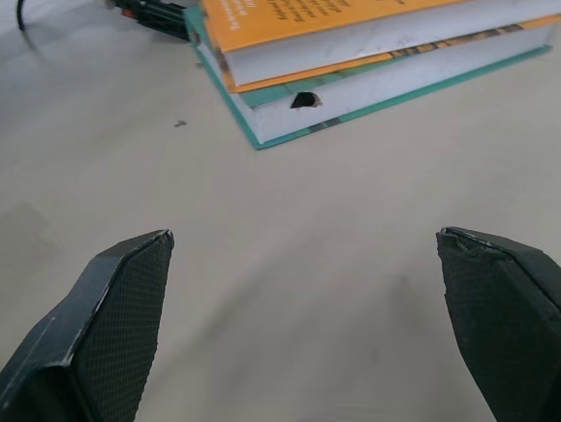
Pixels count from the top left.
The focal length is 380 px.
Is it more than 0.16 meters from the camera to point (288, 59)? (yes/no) yes
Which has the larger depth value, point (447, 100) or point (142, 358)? point (447, 100)
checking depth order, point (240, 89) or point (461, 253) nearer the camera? point (461, 253)
